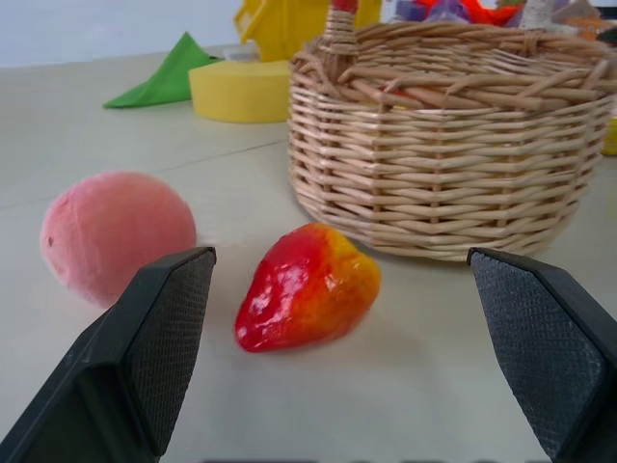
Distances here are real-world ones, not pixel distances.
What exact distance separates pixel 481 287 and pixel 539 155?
0.428ft

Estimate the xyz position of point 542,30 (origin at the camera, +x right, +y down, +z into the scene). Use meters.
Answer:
(0.171, -0.150, 0.275)

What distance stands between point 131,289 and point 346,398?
11.3 cm

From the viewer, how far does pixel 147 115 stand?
417 millimetres

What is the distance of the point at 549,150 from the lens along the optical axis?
0.621 feet

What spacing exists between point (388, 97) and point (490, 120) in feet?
0.163

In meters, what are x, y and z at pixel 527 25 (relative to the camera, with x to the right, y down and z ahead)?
(0.163, -0.155, 0.279)

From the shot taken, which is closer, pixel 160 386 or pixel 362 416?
pixel 160 386

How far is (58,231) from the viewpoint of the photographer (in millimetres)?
167

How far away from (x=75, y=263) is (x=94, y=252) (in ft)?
0.035

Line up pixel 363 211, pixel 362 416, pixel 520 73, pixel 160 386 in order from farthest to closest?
1. pixel 520 73
2. pixel 363 211
3. pixel 362 416
4. pixel 160 386

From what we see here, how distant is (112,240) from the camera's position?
0.556 feet

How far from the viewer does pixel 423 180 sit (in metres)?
0.198

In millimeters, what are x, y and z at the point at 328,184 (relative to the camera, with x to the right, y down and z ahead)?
(11, -29, 227)

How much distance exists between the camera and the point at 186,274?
0.274ft

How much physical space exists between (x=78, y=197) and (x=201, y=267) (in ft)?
0.360

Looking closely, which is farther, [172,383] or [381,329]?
[381,329]

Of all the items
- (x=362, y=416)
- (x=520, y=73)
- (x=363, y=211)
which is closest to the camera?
(x=362, y=416)

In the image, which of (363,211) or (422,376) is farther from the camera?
(363,211)

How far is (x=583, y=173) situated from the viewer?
21.6cm

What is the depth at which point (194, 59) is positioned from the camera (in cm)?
45.1

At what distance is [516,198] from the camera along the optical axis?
19.9 centimetres

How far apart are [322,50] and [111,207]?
12.9 cm
